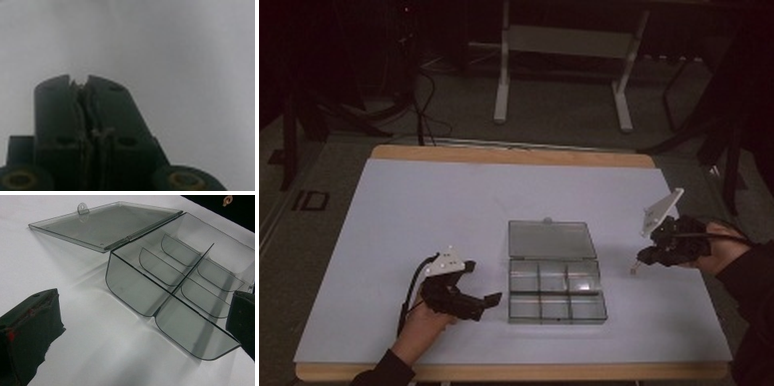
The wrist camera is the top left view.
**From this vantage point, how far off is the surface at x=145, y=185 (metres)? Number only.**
0.081

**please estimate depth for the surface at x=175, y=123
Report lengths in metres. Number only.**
0.250

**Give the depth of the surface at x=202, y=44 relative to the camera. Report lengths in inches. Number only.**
10.0

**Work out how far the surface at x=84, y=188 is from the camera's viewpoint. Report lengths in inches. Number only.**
3.3

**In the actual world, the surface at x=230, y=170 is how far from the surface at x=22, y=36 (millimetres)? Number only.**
139

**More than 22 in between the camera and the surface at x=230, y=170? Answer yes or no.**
no

